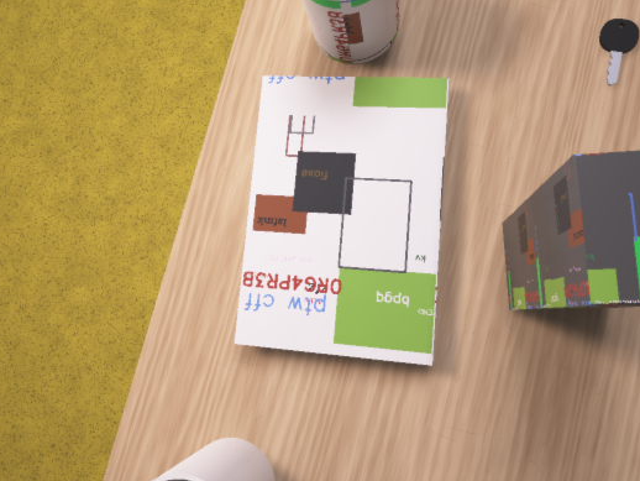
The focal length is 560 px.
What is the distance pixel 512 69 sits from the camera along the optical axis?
1.509 ft

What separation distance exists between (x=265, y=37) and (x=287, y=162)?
0.415ft

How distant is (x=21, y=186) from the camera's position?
5.119 feet

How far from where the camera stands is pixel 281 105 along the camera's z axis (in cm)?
46.4

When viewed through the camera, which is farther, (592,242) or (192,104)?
(192,104)

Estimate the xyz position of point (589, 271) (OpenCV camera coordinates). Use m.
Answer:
(0.117, 0.013, 0.249)

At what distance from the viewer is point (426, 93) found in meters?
0.45

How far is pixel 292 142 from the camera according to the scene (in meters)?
0.46

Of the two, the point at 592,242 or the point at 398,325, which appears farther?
the point at 398,325

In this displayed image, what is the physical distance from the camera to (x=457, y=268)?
446 mm

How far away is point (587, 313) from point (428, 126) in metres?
0.18

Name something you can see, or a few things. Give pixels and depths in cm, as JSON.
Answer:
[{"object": "book", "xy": [345, 217], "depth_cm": 44.3}, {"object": "box", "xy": [604, 234], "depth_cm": 25.0}, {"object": "key", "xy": [618, 43], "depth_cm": 44.7}]

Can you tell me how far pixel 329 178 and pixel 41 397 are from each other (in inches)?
52.93

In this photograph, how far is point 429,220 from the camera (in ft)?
1.42

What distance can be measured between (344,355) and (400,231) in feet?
0.34

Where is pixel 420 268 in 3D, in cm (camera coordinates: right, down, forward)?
(7.6, 2.1, 43.0)

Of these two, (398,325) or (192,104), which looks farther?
(192,104)

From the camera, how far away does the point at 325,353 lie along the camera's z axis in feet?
1.42
